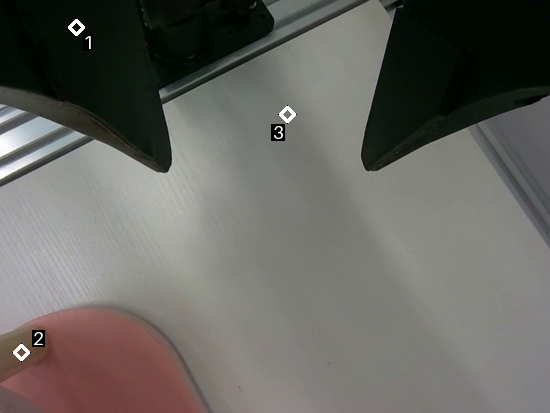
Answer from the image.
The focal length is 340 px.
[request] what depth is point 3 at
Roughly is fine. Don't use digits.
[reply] thirty-five centimetres
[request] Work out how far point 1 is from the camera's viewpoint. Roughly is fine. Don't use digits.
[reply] seven centimetres
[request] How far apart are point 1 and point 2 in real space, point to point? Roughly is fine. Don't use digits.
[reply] twenty-five centimetres
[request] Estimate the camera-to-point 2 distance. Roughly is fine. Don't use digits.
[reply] twenty-three centimetres
